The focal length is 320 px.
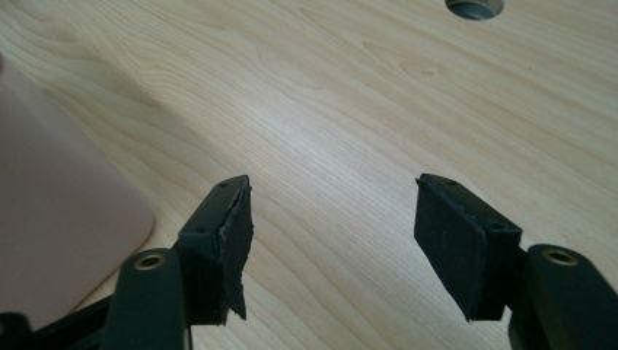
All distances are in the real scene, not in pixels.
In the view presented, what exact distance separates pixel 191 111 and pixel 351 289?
18.2 cm

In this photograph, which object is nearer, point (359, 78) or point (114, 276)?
point (114, 276)

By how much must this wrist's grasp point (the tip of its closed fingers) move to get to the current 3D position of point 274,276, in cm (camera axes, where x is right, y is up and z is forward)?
(-2.9, -5.5, 7.8)

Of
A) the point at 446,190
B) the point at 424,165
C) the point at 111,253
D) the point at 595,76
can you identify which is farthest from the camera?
the point at 595,76

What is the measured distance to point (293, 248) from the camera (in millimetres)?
197

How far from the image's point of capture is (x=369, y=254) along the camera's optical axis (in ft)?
0.628

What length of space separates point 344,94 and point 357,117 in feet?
0.081

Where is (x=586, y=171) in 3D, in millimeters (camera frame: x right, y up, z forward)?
(180, 2, 204)

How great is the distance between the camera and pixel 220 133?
0.243 meters

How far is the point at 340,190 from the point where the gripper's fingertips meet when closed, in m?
0.101

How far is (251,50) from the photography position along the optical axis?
28.2 centimetres

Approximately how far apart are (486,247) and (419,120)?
17.8cm

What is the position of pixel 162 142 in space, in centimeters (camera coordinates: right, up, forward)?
(-11.3, 2.5, 24.4)

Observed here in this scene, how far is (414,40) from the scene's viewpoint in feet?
0.885

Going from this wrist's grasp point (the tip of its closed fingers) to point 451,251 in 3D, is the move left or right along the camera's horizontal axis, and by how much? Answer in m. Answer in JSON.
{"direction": "right", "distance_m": 0.028}

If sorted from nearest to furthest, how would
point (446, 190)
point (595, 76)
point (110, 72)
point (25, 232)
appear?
1. point (446, 190)
2. point (25, 232)
3. point (595, 76)
4. point (110, 72)

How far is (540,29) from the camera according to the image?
0.864ft

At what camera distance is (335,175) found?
0.218 meters

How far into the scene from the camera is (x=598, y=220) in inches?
7.43

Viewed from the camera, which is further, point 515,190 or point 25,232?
point 515,190

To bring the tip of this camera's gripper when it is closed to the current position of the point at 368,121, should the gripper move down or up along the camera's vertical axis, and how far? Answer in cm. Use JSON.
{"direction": "up", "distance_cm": 4.6}

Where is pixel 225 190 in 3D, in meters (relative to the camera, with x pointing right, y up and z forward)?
(-0.024, -0.005, 0.092)

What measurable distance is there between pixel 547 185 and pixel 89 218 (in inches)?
10.59

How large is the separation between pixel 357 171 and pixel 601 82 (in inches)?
7.73

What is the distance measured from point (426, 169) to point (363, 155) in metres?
0.043

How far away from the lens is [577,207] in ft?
0.635

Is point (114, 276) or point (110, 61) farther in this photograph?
point (110, 61)
